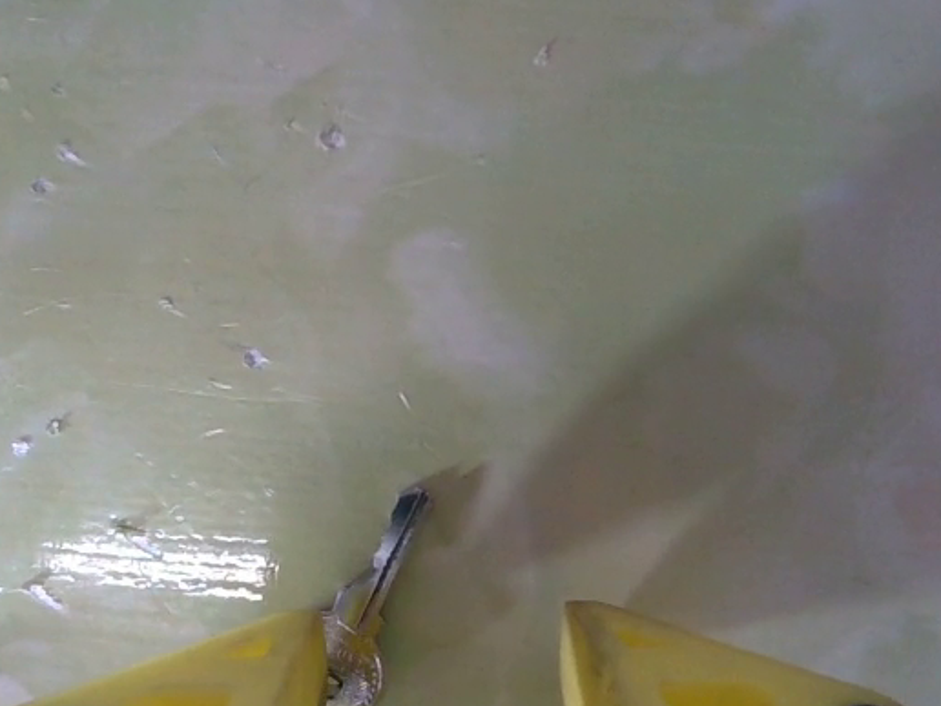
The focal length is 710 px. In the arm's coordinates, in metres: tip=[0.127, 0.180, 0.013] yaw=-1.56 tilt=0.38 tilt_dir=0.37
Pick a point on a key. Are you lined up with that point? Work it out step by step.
Key: pixel (354, 621)
Going straight down, the gripper lands at: (449, 619)
Gap right in the image: about -0.013 m
Gap up in the image: about 0.000 m
Image right, in the arm's axes = (cos(yaw), sin(yaw)) = (cos(-1.56), sin(-1.56)) = (0.011, -1.000)
Image up, in the arm's axes = (-sin(yaw), cos(yaw)) = (1.000, 0.011)
Move = gap right * image right + gap up * image up = -0.013 * (0.011, -1.000) + 0.000 * (1.000, 0.011) = (0.000, 0.013) m
New position = tip + move = (0.127, 0.180) + (0.000, 0.013) = (0.127, 0.193) m
Distance to move = sqrt(0.000^2 + 0.013^2) = 0.013 m
Lined up (within 0.02 m)? 0.013 < 0.02, so yes
